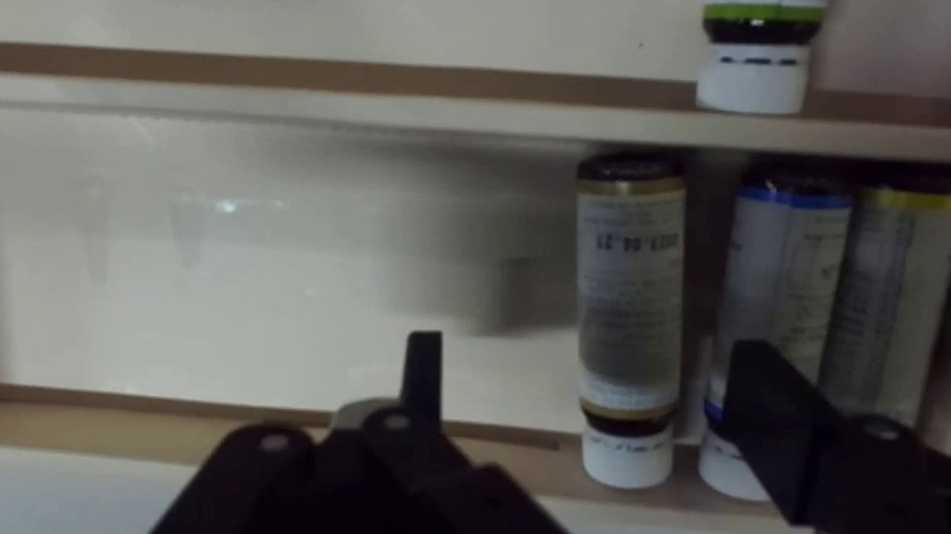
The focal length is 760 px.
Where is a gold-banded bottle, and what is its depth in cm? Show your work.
Location: (630, 299)
Edges: (630, 154), (630, 488)
Size in pixels = 488 - 154 = 334 px
Physical size: about 8.1 cm
Depth = focal length * physical size / size in pixels = 760 * 8.1 / 334 = 18.4 cm
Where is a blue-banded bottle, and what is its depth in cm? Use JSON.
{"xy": [783, 262], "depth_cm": 16.5}
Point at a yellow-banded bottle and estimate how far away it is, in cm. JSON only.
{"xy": [904, 289], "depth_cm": 16.4}
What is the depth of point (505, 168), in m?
0.185
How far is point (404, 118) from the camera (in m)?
0.166
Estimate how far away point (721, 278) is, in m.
0.185
